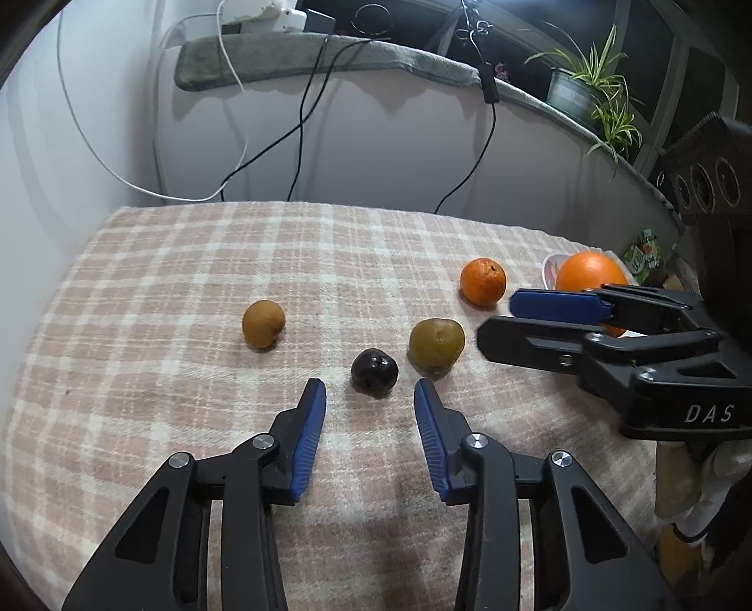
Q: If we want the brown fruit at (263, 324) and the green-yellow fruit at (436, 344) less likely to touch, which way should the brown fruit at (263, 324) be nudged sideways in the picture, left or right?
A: Left
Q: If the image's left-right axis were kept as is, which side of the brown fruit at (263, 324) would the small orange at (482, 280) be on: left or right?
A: Right
